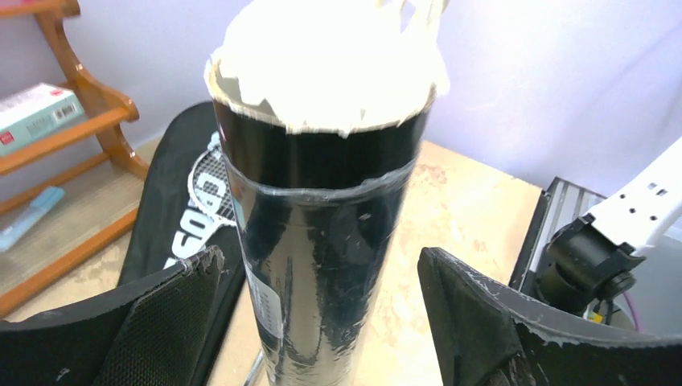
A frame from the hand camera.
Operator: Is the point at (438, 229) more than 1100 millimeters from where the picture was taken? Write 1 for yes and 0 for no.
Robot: 0
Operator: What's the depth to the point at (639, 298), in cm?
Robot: The point at (639, 298) sits about 50.4 centimeters away.
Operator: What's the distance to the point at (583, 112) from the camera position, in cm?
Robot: 60.8 centimeters, roughly.
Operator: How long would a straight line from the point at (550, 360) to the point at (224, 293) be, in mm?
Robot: The distance is about 452 millimeters.
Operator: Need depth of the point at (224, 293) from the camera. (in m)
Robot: Roughly 0.459 meters.
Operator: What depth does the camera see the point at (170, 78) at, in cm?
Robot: Estimated at 68.4 centimeters.
